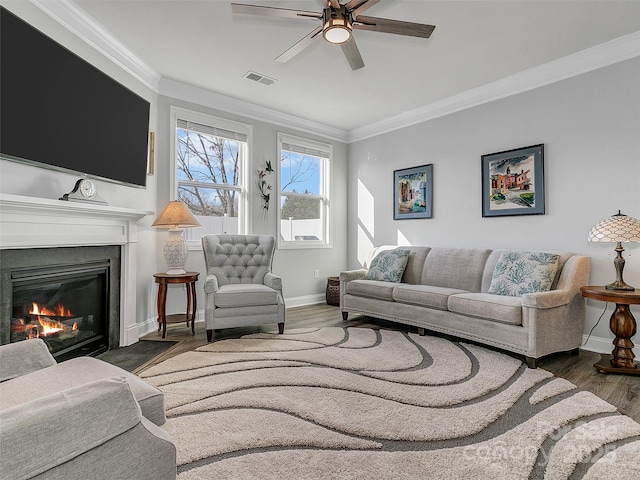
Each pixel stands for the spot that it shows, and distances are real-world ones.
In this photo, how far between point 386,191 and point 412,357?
2.77 m

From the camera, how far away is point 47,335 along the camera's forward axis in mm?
2557

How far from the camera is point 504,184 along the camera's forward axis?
381 cm

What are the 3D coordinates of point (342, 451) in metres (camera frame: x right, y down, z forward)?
(0.10, 0.94, 1.60)

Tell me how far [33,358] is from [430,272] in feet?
11.7

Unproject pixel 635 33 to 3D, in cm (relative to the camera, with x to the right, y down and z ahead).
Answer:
(257, -168, 291)

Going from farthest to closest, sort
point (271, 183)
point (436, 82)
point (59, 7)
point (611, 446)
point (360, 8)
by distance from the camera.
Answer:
point (271, 183) > point (436, 82) > point (59, 7) > point (360, 8) > point (611, 446)

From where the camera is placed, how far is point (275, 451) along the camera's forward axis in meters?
1.59

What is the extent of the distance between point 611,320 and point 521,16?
7.94ft

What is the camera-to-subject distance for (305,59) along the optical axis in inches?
132

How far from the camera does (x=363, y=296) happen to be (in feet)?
13.3

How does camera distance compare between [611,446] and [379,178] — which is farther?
[379,178]

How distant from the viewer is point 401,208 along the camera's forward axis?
4.88m

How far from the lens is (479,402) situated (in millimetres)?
2090

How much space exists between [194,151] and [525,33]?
347 cm

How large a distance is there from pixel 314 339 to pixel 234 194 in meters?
2.16

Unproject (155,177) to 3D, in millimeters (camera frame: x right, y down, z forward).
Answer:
(-1760, -669, 3824)

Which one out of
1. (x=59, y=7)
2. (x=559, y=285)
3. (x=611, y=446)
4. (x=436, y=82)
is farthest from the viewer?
(x=436, y=82)

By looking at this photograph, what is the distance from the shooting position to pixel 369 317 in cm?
440

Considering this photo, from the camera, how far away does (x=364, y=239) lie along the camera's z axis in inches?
215

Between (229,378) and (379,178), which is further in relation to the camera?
(379,178)

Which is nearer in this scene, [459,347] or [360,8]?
[360,8]

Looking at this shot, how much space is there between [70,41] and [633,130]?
4.56 m
